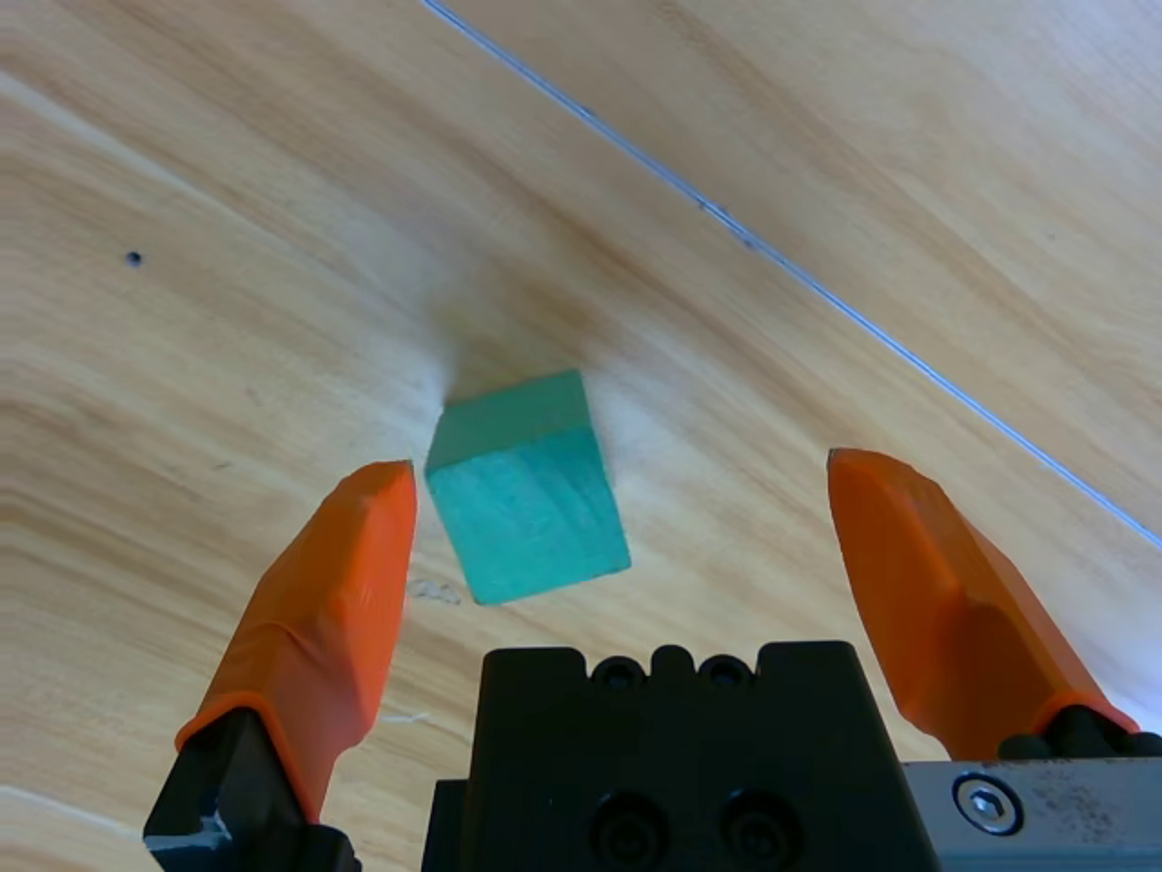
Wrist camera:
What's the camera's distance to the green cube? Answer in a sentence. The depth is 16.5 cm.
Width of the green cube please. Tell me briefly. roughly 4.0 cm
